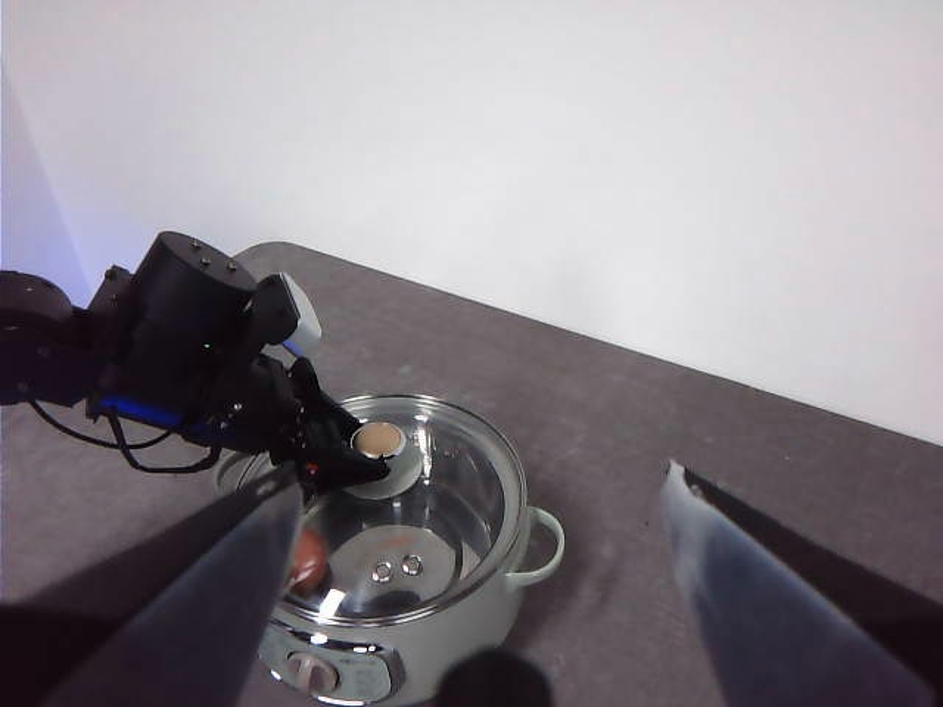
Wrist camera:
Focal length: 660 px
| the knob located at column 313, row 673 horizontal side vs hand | Left. |
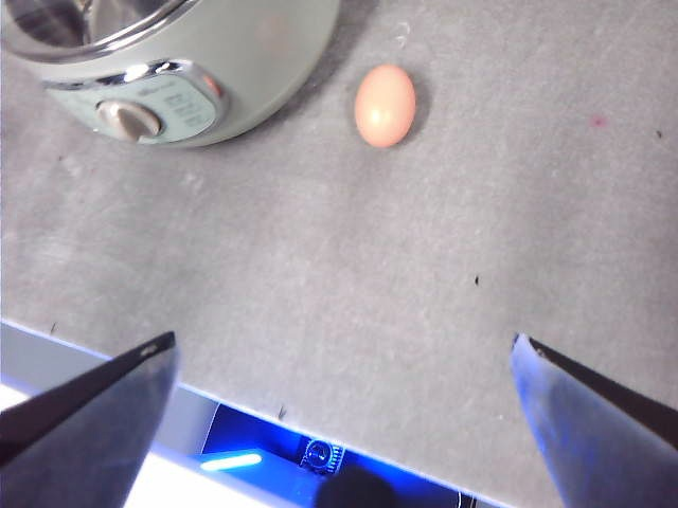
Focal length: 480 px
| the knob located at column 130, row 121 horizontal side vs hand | Left. |
